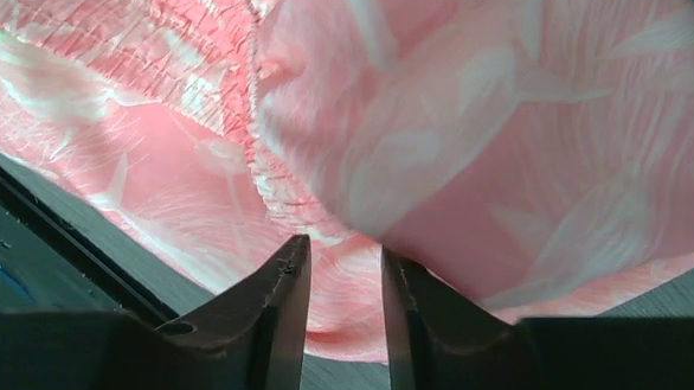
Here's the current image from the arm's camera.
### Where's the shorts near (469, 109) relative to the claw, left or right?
Right.

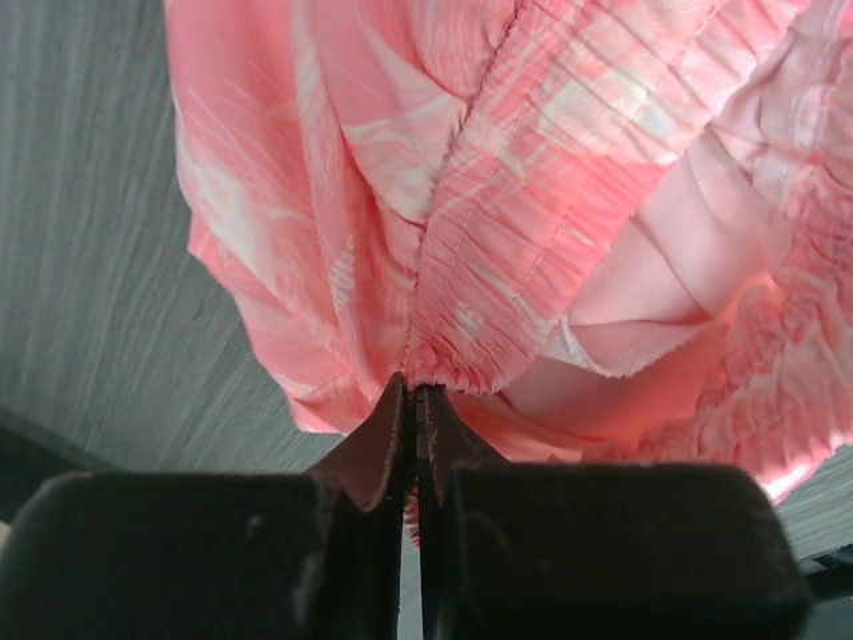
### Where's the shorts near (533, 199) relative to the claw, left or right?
Right.

